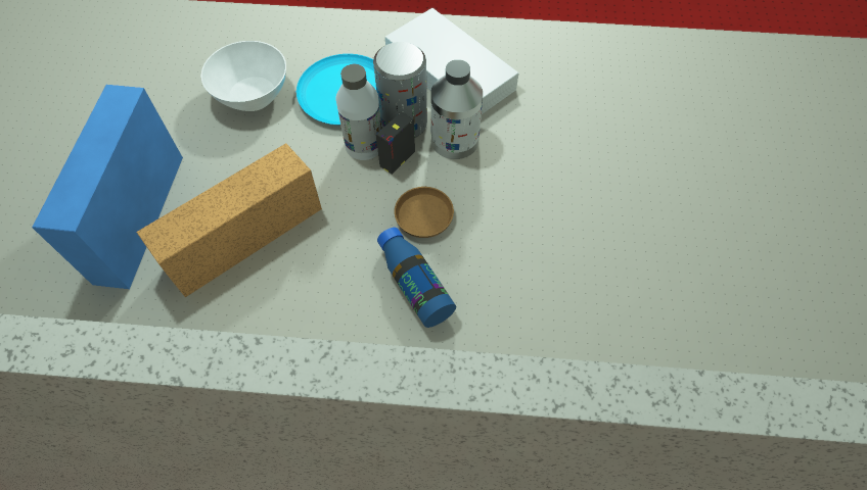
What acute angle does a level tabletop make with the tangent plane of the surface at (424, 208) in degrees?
0 degrees.
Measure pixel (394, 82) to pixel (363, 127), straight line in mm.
69 millimetres.
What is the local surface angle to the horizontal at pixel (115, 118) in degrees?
0 degrees.
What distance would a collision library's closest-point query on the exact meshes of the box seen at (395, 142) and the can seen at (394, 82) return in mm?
4 millimetres.
